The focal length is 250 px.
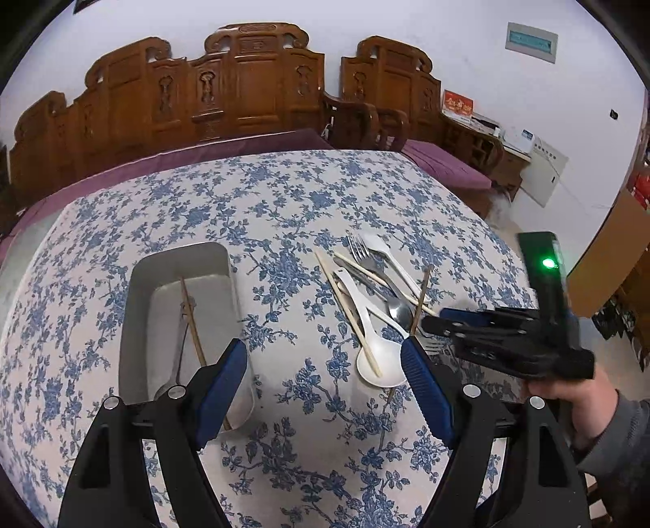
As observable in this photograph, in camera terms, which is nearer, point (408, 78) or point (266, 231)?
point (266, 231)

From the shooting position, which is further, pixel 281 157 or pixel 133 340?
pixel 281 157

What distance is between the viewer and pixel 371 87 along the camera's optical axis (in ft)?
3.591

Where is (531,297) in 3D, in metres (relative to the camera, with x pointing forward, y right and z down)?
(0.340, 0.377, 0.038)

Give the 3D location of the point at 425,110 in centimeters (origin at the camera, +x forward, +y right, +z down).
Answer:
(123.3, 63.9, -105.3)

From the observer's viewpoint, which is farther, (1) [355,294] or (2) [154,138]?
(2) [154,138]

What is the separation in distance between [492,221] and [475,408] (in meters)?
1.852

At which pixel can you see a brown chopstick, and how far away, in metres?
[193, 324], 0.248 metres

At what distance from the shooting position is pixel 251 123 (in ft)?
3.376

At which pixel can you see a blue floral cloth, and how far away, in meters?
(264, 194), 0.452 meters

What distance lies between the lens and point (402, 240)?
397 mm

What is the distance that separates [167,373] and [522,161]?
1965 mm

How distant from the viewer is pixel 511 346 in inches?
5.27

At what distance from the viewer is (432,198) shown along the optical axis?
0.525m

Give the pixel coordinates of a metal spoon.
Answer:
(170, 385)

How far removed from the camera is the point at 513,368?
134 mm

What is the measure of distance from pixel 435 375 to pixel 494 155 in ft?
4.635

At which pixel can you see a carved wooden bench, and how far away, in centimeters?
(227, 85), 88.2 centimeters

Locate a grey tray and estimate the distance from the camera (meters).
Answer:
(137, 308), 0.221 meters

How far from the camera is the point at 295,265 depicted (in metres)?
0.331

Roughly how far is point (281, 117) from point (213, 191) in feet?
2.878

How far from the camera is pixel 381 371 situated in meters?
0.236
